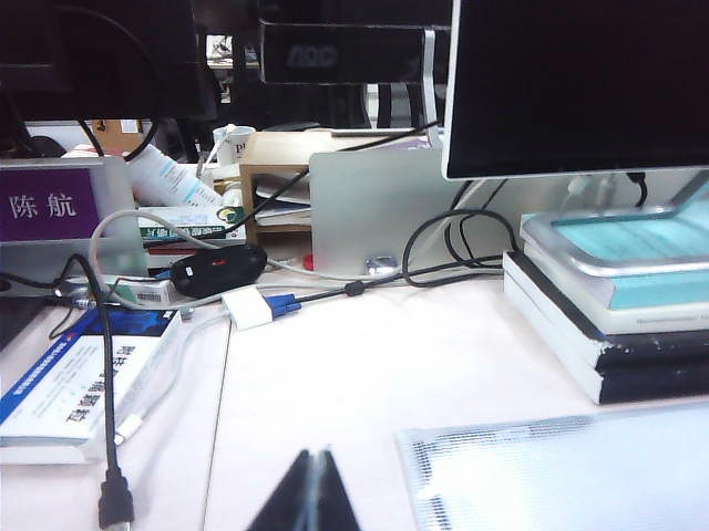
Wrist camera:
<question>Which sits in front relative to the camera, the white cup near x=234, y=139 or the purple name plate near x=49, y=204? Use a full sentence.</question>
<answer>Comparing the white cup near x=234, y=139 and the purple name plate near x=49, y=204, the smaller distance from the camera belongs to the purple name plate.</answer>
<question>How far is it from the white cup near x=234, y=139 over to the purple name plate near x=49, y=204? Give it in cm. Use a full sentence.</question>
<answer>The white cup near x=234, y=139 and the purple name plate near x=49, y=204 sit about 45.6 centimetres from each other.</answer>
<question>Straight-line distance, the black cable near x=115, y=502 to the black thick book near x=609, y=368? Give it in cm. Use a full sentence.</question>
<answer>The direct distance between the black cable near x=115, y=502 and the black thick book near x=609, y=368 works out to 38.7 centimetres.</answer>
